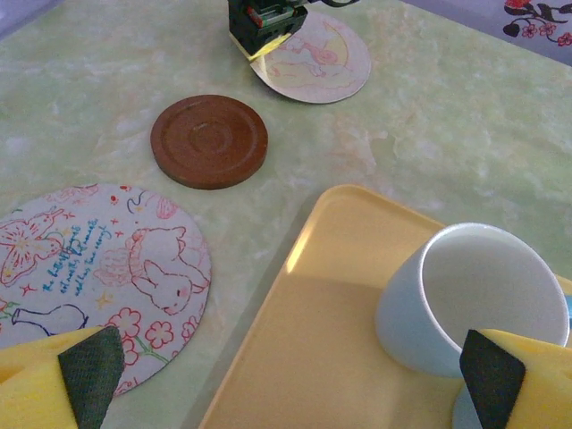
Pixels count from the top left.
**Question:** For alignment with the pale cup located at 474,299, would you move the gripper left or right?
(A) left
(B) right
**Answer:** (B) right

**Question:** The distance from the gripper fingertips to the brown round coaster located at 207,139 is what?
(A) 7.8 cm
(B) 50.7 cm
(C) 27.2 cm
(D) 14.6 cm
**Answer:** (C) 27.2 cm

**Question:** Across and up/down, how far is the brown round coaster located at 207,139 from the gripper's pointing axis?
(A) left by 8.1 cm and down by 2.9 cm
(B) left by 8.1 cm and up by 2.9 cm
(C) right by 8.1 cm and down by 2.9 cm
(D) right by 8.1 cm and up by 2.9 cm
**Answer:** (A) left by 8.1 cm and down by 2.9 cm

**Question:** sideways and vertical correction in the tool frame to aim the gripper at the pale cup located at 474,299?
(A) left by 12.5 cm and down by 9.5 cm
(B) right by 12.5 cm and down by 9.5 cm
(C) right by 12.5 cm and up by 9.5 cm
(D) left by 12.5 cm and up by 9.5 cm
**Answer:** (B) right by 12.5 cm and down by 9.5 cm

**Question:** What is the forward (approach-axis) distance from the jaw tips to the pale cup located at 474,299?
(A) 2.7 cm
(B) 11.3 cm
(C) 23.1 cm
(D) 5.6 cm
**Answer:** (B) 11.3 cm

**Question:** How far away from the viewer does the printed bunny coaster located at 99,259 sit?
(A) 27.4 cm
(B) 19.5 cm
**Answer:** (A) 27.4 cm

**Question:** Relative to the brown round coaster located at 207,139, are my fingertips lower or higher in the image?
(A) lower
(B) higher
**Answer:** (A) lower

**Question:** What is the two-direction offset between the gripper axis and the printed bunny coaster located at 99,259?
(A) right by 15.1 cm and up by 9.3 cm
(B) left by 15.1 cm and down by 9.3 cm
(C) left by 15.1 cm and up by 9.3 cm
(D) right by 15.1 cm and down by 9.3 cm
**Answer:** (B) left by 15.1 cm and down by 9.3 cm

